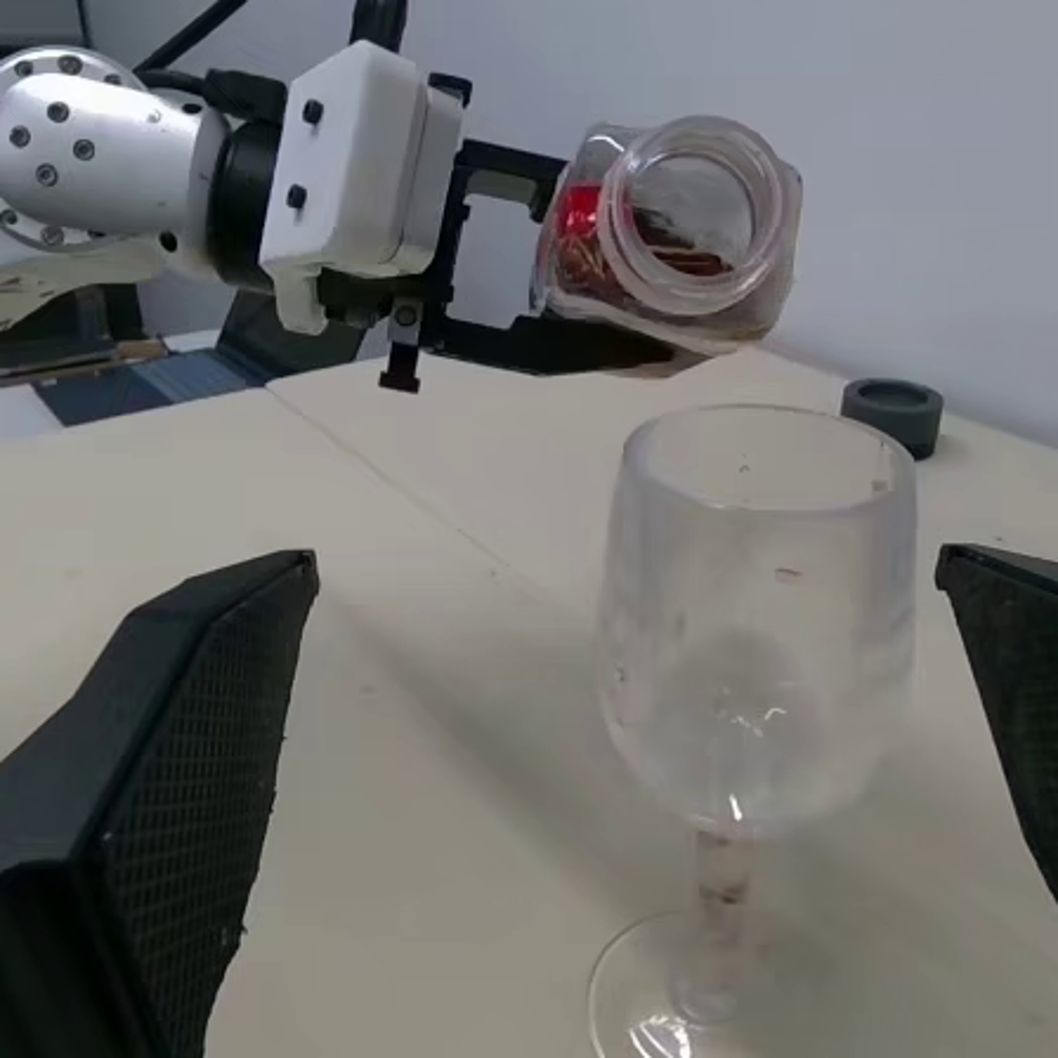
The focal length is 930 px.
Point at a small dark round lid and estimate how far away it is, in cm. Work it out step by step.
Position in the image: (893, 414)
Edge pixels: (853, 382), (938, 433)
Apparent size = √((938 - 853)² + (433 - 382)²) = 99 px
True size ≈ 5.9 cm
Distance = focal length · true size / apparent size = 930 · 5.9 / 99 = 55.4 cm
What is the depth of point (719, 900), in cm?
24.5
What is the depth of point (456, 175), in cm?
26.4
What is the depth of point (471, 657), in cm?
39.5
